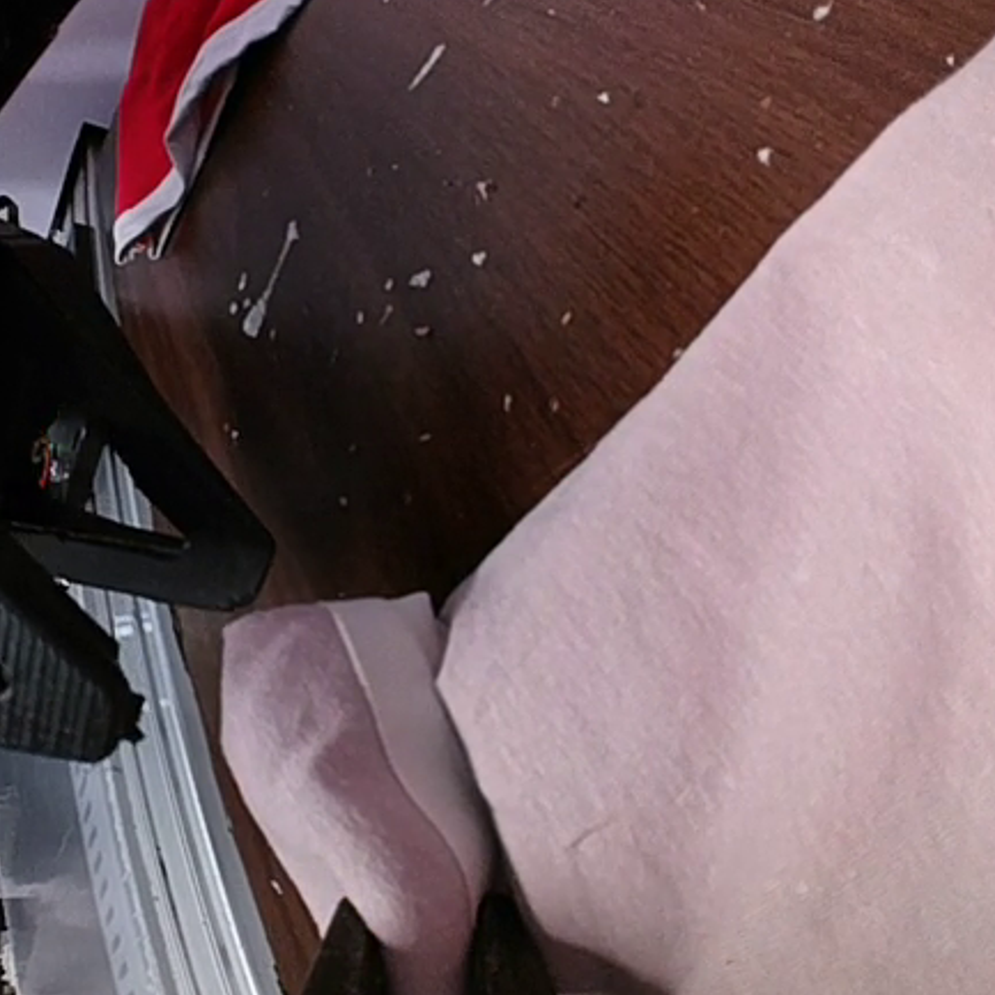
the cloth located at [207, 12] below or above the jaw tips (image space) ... above
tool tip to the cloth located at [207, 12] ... 0.283 meters
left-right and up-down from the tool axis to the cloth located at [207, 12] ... left: 0.077 meters, up: 0.158 meters
